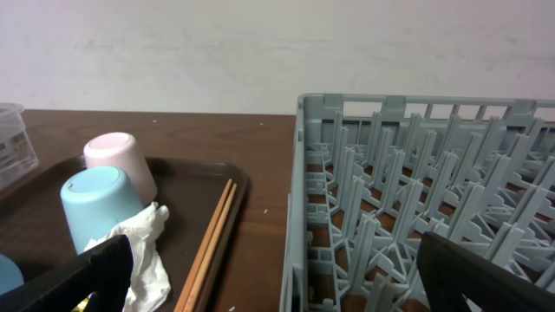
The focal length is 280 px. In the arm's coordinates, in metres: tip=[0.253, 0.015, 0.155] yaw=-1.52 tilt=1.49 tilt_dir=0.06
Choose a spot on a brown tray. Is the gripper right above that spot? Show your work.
Brown tray: pixel (35, 238)
Going straight down, the gripper lands: below the picture
Gap right in the picture ≈ -0.271 m
Gap up in the picture ≈ 0.155 m
Picture right, in the arm's axes = (cos(yaw), sin(yaw)) = (cos(-1.52), sin(-1.52)) = (0.051, -0.999)
Picture up, in the arm's axes = (-sin(yaw), cos(yaw)) = (0.999, 0.051)
Move = gap right * picture right + gap up * picture up = -0.271 * (0.051, -0.999) + 0.155 * (0.999, 0.051) = (0.141, 0.279) m
New position = tip + move = (0.253, 0.015) + (0.141, 0.279) = (0.394, 0.294) m
Distance to move = sqrt(0.141^2 + 0.279^2) = 0.313 m
Lined up (within 0.02 m)? 0.313 >= 0.02, so no
